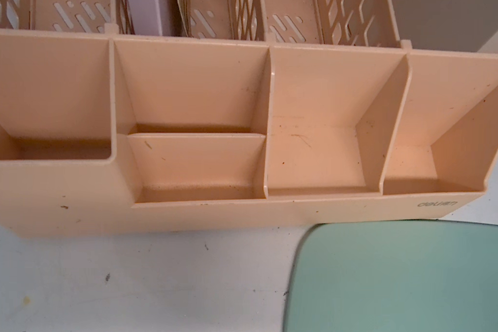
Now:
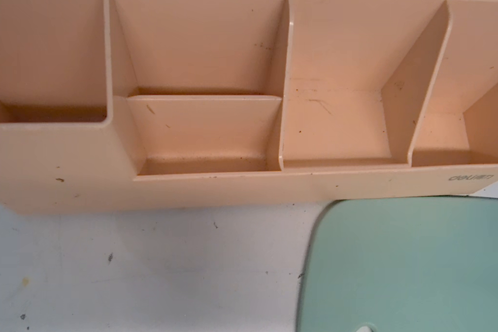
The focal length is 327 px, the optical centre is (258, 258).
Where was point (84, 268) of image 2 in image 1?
[83, 287]
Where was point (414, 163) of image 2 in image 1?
[385, 191]
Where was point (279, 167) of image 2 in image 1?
[264, 195]
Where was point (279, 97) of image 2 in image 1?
[263, 135]
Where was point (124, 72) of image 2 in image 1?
[125, 112]
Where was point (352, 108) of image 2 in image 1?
[330, 142]
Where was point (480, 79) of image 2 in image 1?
[443, 117]
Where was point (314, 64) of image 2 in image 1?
[295, 104]
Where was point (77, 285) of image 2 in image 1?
[75, 303]
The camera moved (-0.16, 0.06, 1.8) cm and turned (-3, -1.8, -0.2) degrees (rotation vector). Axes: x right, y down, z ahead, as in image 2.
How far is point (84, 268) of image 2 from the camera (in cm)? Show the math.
Match in image 1: (83, 287)
Lens distortion: small
With the camera's turn undone = (83, 287) rotated by (3, 1.8, 0.2) degrees = (96, 269)
Disparity in x = 96 − 84 = 12 px
Pixels from centre = 96 − 258 = -162 px
Depth = (focal length × move right − pixels from centre × move ahead) / disparity = (327 × (-0.16) − (-162) × 1.8) / 12 = (-52.32 − (-291.6)) / 12 = 239.28 / 12 = 19.9 cm
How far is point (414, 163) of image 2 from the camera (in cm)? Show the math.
Match in image 1: (385, 191)
Lens distortion: small, but non-square pixels can throw off triangulation
Estimated depth ≈ 24.2 cm
